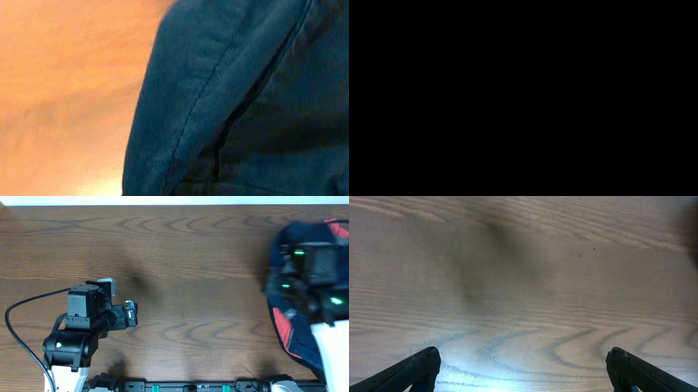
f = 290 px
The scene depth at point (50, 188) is 14.1 inches.
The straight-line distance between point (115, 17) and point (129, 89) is 4.0 inches.
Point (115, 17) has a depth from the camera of 15.3 inches.
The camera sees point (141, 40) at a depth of 15.0 inches.
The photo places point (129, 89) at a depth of 14.6 inches.
